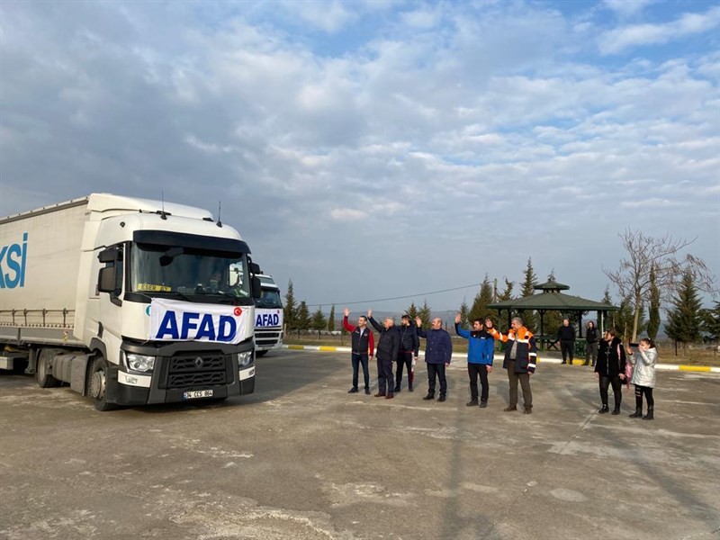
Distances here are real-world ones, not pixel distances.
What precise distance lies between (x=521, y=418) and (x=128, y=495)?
653 centimetres

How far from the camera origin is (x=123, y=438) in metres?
7.38

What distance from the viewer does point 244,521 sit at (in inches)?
179

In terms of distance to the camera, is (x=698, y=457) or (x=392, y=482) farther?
(x=698, y=457)

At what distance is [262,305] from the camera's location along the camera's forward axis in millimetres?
19844

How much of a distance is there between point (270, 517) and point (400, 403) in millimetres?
6280

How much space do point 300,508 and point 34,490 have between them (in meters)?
2.65

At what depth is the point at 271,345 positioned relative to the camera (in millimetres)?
19797

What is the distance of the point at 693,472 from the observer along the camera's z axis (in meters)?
6.29

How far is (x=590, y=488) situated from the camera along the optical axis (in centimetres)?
563

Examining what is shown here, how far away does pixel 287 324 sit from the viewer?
51.1 meters

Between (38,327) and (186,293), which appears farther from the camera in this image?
(38,327)

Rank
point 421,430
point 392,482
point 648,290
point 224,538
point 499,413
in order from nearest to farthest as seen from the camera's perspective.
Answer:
point 224,538, point 392,482, point 421,430, point 499,413, point 648,290

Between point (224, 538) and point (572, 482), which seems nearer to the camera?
point (224, 538)

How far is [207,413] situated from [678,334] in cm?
4464

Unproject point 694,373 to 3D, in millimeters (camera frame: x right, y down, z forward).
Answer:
(10836, 3369, 17672)

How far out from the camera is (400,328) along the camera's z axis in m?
11.6

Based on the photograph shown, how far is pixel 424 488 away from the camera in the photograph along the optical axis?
5500 mm

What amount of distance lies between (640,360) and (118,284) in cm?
881

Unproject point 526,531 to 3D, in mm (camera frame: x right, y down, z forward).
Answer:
(1350, 2126, 4434)

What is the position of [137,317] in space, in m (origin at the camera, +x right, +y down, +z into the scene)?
(-3.38, 0.72, 8.28)

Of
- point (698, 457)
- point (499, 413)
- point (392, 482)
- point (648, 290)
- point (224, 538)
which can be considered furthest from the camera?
point (648, 290)

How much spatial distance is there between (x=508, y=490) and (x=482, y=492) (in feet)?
0.98
